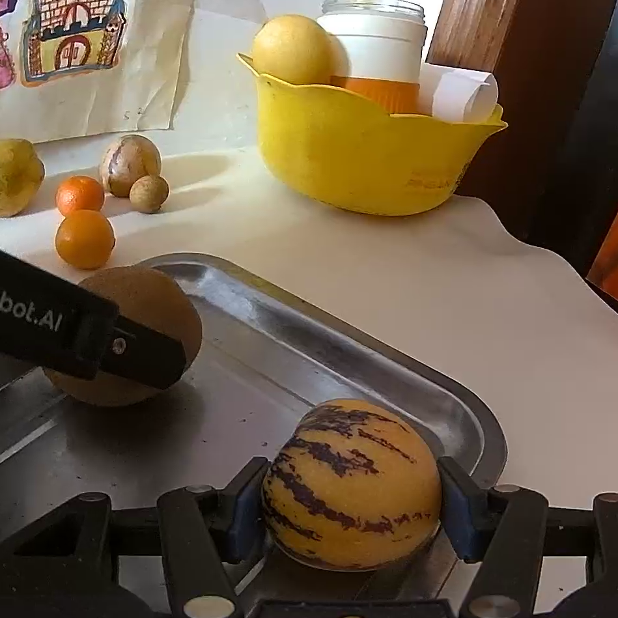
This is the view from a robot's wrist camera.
Q: Could a parallel gripper set to 0.7 in close around the striped fruit @ [352, 491]?
(A) No
(B) Yes
A: (A)
Q: Estimate, in the real 3D scene, the distance from the yellow bowl @ [355, 156] to the white jar @ [378, 32].
(A) 8.3 in
(B) 17.9 in
(C) 3.8 in
A: (C)
Q: The yellow bowl @ [355, 156] is how far from the camera?
(A) 7.1 in
(B) 12.3 in
A: (B)
Q: Say the depth of the white jar @ [378, 32].
(A) 7.2 in
(B) 11.5 in
(C) 2.8 in
(D) 4.5 in
A: (B)
